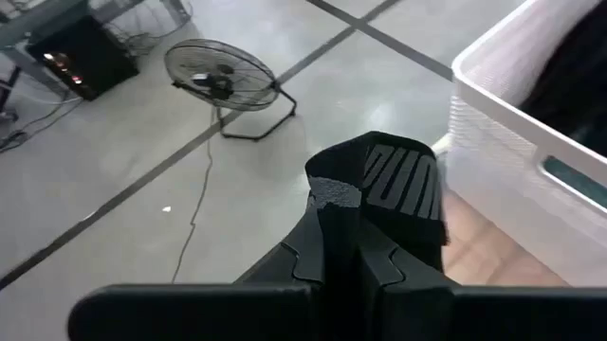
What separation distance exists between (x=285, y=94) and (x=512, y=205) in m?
1.527

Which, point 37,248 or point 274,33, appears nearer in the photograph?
point 37,248

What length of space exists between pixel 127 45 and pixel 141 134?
883mm

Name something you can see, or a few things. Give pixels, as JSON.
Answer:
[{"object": "held waistband", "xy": [403, 180]}]

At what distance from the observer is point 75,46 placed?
207.0 centimetres

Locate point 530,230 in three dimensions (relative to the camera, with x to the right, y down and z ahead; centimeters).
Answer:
(25.5, 6.6, 34.5)

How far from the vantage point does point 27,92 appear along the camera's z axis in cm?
250.5

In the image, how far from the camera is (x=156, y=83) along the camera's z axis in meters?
2.180

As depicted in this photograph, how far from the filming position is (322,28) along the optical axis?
201.9cm

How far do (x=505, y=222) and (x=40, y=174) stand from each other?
253.2cm

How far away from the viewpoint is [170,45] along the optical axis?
2.381m

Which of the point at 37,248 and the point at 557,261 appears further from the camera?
the point at 37,248

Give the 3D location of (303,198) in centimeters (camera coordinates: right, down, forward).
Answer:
(-1.3, 11.8, 142.9)

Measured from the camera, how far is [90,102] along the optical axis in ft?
7.404

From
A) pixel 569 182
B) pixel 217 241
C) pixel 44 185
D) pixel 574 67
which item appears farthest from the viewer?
pixel 44 185

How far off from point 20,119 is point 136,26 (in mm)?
1140

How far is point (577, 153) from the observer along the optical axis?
0.225 m

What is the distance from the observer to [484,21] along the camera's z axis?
1.713 m
